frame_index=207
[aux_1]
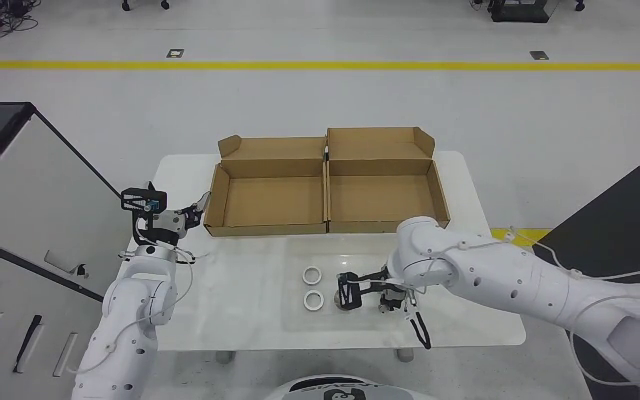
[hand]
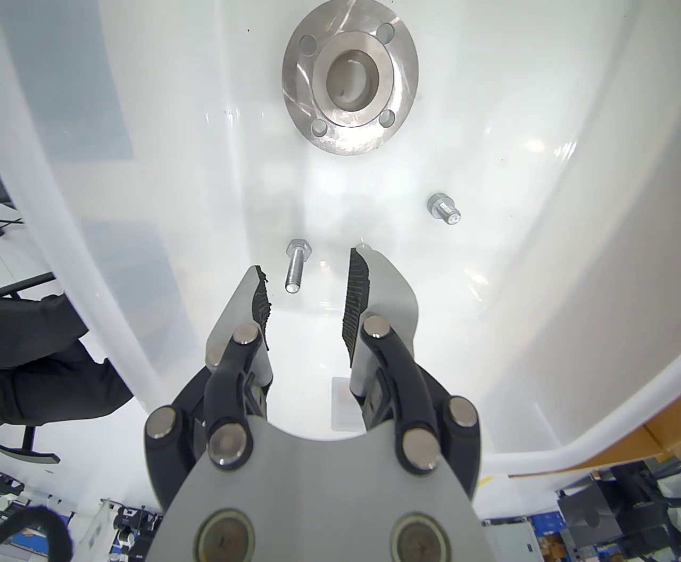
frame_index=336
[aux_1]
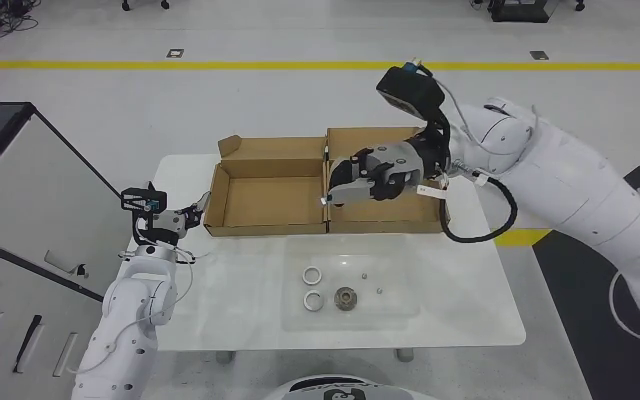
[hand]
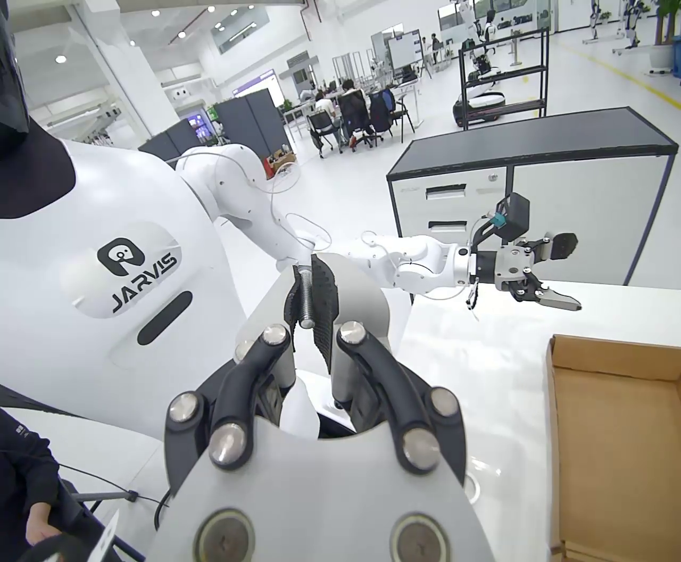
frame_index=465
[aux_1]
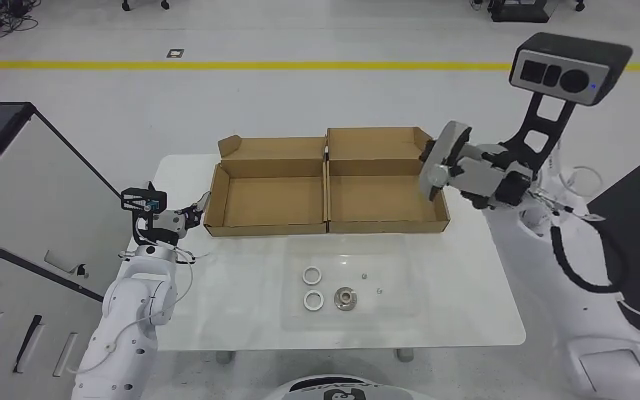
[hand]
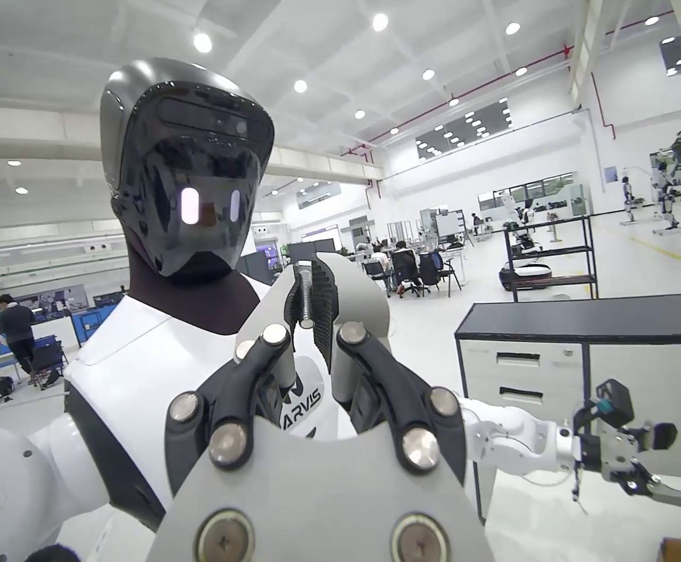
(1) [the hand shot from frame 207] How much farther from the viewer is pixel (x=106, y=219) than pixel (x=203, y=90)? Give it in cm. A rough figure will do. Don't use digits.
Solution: four centimetres
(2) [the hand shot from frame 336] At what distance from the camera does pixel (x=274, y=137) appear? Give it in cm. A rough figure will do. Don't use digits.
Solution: four hundred twenty-six centimetres
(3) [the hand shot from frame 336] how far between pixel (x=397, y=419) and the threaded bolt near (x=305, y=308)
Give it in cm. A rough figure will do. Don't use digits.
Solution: seven centimetres
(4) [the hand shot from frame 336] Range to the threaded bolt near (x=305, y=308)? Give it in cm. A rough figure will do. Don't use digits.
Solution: twelve centimetres
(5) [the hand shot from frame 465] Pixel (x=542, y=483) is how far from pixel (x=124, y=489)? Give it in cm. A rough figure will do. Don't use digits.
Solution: seventy-nine centimetres
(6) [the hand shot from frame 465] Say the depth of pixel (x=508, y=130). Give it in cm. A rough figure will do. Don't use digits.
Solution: five hundred sixty-eight centimetres
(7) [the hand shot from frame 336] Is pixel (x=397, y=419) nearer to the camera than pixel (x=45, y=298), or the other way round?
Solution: pixel (x=397, y=419)
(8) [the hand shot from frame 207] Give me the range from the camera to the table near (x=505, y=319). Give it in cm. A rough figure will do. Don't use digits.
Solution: nineteen centimetres
